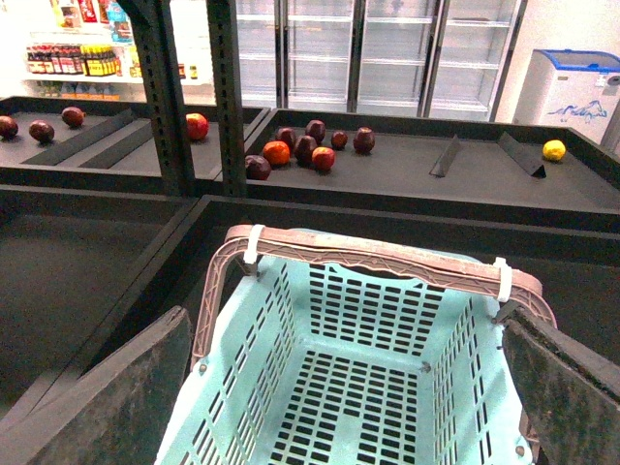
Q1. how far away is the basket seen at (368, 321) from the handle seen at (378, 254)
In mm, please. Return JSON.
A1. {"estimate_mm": 284}

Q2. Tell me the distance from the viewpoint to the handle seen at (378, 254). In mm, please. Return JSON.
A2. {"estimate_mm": 302}

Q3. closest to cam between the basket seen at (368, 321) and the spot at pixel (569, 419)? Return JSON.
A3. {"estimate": "spot at pixel (569, 419)"}

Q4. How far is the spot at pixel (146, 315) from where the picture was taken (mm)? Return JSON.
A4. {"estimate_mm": 612}

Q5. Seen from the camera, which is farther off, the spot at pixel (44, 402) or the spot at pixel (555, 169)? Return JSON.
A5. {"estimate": "spot at pixel (555, 169)"}

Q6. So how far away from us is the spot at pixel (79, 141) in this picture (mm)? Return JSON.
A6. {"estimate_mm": 1342}

